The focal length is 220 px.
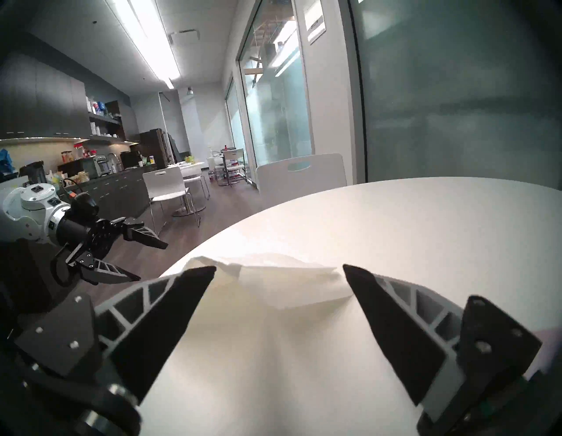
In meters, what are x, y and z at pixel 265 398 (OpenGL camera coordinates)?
(-0.009, -0.120, -0.122)

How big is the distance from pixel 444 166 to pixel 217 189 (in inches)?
191.62

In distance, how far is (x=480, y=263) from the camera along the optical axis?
19.9 centimetres

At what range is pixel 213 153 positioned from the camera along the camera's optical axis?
594.3 cm

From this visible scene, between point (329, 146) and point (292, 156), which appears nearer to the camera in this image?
point (329, 146)

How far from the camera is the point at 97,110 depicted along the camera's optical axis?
328.7 centimetres

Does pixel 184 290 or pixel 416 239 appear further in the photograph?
pixel 416 239

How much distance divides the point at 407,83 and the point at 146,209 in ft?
15.528

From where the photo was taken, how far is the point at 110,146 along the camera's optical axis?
4.073m

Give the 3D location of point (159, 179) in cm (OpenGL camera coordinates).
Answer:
(-145.0, 41.7, -251.5)

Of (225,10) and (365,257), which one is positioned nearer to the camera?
(365,257)

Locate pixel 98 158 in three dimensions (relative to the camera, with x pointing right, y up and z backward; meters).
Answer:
(-2.876, 0.874, -3.020)

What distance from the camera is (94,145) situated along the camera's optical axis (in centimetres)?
335.2

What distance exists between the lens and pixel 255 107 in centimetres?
330.6

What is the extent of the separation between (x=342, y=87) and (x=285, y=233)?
1083 mm

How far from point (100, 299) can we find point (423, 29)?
8.426ft

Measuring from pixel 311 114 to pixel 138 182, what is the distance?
13.171ft

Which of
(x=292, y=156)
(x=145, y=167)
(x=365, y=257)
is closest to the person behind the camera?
(x=365, y=257)

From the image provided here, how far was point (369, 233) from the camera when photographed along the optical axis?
31.4 cm

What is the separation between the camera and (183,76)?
5.113 m

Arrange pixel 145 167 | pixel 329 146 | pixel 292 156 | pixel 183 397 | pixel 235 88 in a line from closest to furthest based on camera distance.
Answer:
pixel 183 397 → pixel 329 146 → pixel 292 156 → pixel 235 88 → pixel 145 167

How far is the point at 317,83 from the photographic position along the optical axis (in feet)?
4.402

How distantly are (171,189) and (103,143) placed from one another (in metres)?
2.557
